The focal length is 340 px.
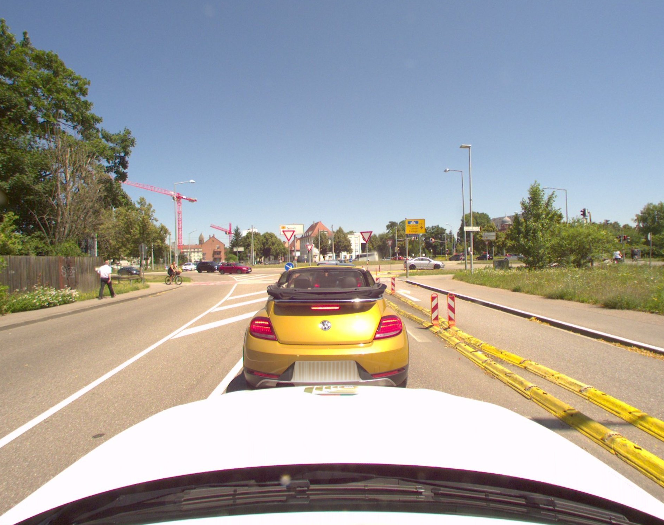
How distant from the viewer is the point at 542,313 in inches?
331

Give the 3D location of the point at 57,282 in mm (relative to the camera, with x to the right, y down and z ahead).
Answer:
(-12174, 844, 14835)

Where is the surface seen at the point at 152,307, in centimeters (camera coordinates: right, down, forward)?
(-671, 165, 1254)

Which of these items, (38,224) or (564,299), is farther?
(38,224)

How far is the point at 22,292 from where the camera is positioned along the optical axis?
42.3 feet

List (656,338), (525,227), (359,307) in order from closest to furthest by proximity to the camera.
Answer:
(359,307), (656,338), (525,227)

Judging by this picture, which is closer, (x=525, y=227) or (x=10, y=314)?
(x=10, y=314)

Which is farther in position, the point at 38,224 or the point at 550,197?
the point at 550,197

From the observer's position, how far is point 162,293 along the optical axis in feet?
63.3

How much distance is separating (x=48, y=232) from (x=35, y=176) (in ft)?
10.0

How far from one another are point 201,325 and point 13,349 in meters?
3.51

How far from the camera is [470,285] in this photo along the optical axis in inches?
645

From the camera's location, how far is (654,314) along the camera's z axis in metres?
7.59

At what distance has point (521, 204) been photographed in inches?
918

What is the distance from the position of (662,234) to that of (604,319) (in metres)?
23.5

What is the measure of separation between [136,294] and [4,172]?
25.4 ft

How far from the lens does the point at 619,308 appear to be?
27.9 feet

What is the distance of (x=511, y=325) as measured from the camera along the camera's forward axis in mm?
7604

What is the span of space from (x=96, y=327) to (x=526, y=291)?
13.8m

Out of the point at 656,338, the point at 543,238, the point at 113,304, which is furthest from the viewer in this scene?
the point at 543,238

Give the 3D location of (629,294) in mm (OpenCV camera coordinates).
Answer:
(7379, 776, 8553)

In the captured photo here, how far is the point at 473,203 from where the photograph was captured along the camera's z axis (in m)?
20.9

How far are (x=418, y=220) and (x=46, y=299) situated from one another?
22.2m
